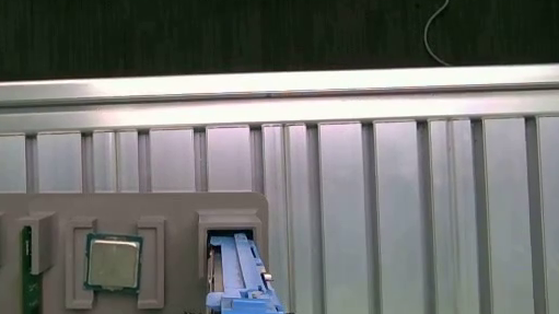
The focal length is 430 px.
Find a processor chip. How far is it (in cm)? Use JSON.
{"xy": [113, 255], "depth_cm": 28.2}
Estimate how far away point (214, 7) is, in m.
1.131
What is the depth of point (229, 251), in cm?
21.8
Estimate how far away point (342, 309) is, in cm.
30.2
